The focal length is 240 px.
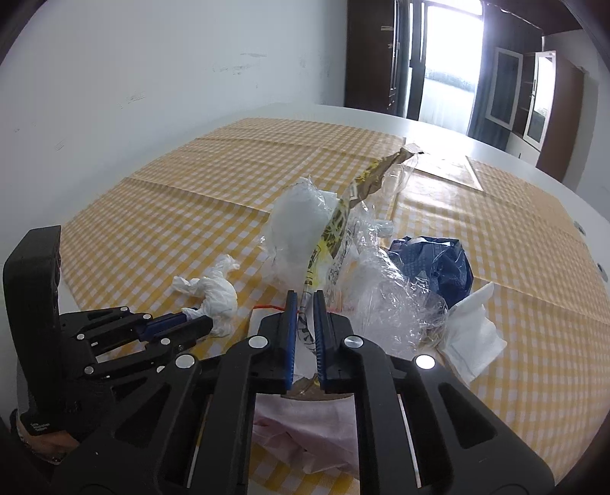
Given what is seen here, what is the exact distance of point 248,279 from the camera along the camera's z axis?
23.9 cm

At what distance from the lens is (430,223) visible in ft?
1.02

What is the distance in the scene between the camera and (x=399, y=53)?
5.993 ft

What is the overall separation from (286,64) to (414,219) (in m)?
1.26

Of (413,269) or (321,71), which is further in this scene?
(321,71)

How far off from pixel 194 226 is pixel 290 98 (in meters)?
1.25

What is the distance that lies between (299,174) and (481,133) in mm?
2949

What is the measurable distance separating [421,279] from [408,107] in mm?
3087

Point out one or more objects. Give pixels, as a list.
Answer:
- clear printed wrapper [343,243]
- white plastic bag [297,232]

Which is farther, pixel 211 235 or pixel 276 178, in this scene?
pixel 276 178

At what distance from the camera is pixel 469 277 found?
7.21 inches

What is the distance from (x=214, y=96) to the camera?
755 millimetres

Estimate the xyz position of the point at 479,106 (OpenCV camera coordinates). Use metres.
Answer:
(2.120, -1.652, 1.856)

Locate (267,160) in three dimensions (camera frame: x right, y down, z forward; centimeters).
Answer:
(-7.8, -17.3, 46.7)

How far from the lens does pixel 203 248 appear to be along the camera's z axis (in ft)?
0.89

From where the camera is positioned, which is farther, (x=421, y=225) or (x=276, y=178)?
(x=276, y=178)

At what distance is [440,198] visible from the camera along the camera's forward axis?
14.26 inches

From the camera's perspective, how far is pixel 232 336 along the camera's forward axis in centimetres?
19.0
